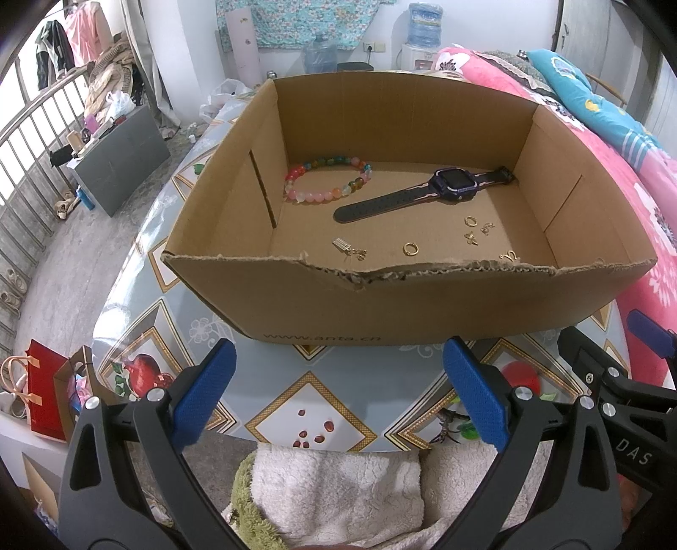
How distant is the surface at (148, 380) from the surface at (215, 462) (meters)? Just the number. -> 0.600
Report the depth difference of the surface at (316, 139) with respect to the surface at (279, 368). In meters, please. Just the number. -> 0.090
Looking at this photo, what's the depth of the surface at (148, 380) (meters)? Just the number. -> 0.168
